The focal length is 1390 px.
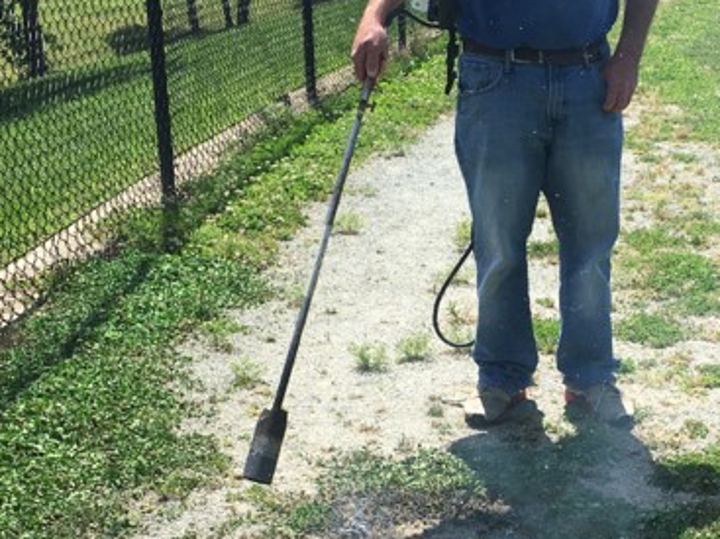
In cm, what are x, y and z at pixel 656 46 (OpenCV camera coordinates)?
(307, -231, 1443)

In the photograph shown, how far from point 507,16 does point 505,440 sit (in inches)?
54.0

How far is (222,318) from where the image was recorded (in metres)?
5.90

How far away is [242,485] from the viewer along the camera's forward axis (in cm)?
433

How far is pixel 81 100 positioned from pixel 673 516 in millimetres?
4876

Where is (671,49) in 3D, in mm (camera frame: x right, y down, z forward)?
(3139, -2207, 13993)

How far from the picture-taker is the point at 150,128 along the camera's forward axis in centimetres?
884

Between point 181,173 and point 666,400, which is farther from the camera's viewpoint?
point 181,173

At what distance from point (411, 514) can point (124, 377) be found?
4.90ft

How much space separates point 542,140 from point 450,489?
117 cm

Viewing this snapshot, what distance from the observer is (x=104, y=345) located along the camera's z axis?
5478 mm

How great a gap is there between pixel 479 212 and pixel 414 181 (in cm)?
385

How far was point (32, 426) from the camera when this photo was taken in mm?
4705

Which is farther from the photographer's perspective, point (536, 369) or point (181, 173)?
point (181, 173)

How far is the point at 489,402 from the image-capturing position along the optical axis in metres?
4.74

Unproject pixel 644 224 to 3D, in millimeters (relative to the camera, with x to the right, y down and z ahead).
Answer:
(1482, -239, 7191)

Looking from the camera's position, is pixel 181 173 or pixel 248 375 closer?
pixel 248 375

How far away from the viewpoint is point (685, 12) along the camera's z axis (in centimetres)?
1785

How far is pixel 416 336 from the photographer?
5647 mm

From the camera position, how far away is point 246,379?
5.19 metres

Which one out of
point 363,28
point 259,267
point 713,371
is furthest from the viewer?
point 259,267

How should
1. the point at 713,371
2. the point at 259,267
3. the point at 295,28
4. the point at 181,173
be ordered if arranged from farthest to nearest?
the point at 295,28 → the point at 181,173 → the point at 259,267 → the point at 713,371

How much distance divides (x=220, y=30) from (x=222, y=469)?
19.4 ft
